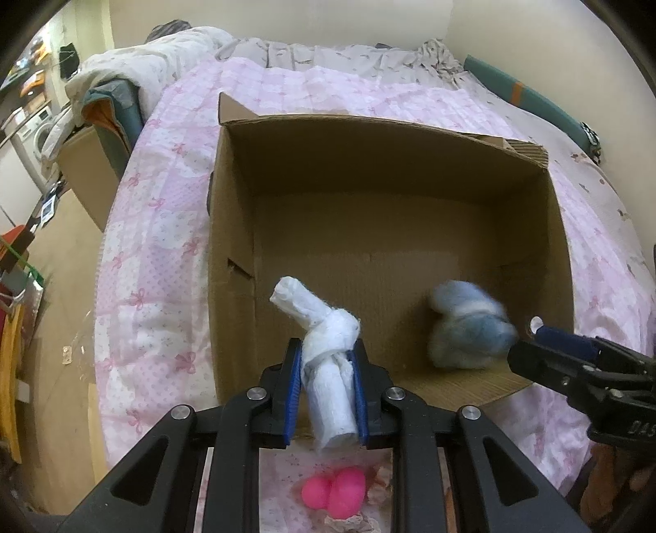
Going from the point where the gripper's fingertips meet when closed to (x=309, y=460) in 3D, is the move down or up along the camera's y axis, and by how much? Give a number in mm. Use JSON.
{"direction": "down", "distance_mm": 106}

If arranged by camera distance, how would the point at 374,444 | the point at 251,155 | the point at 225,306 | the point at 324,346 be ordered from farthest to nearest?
the point at 251,155 → the point at 225,306 → the point at 324,346 → the point at 374,444

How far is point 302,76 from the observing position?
58.3cm

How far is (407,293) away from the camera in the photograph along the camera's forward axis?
22.5cm

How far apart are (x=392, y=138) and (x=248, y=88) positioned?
1.858 ft

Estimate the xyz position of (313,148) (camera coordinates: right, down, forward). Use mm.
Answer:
(-8, -91, 159)

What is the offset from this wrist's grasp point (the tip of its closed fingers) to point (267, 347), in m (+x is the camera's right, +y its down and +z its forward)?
(-0.049, 0.023, 0.074)

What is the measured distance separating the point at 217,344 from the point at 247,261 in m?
0.091

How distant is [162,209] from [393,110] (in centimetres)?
50.9

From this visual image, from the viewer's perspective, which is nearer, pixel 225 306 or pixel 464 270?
pixel 225 306

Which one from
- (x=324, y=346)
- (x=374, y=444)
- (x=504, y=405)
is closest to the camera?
(x=374, y=444)

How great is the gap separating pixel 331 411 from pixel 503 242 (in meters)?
0.272

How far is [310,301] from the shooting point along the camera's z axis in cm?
11.2

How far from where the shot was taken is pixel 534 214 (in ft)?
0.601

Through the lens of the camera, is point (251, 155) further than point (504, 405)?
No

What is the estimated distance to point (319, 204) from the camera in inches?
9.08

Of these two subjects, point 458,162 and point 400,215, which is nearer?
point 458,162

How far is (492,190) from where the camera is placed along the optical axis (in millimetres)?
214

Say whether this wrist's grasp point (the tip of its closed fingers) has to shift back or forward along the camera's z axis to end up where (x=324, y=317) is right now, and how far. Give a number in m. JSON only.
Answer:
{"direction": "back", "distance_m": 0.021}

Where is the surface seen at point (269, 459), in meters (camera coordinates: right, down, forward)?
(-0.043, 0.140, 0.156)

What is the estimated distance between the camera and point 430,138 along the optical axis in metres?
0.145

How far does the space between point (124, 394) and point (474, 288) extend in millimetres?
336

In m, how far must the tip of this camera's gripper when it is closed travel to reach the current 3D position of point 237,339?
0.057

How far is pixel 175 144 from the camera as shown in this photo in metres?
0.314

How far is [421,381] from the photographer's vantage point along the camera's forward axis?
7.28 inches

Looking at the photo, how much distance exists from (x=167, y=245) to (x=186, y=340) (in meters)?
0.115

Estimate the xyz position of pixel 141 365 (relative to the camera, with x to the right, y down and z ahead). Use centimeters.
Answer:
(-17.3, 8.1, 18.1)
